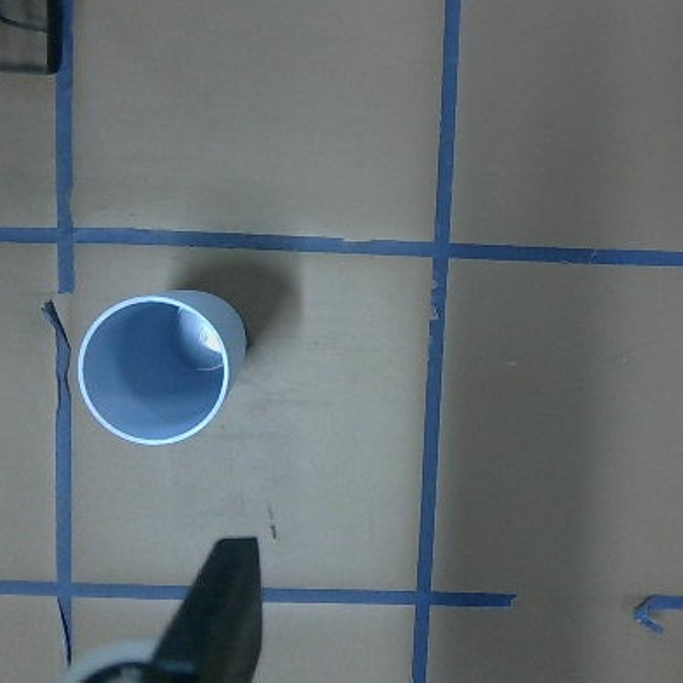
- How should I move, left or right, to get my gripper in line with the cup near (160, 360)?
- Confirmed: left.
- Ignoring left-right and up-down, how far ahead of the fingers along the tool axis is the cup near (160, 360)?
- 35.0 cm in the pointing direction.
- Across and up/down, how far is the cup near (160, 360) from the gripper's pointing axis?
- Shift 18.9 cm to the left and 3.8 cm down.
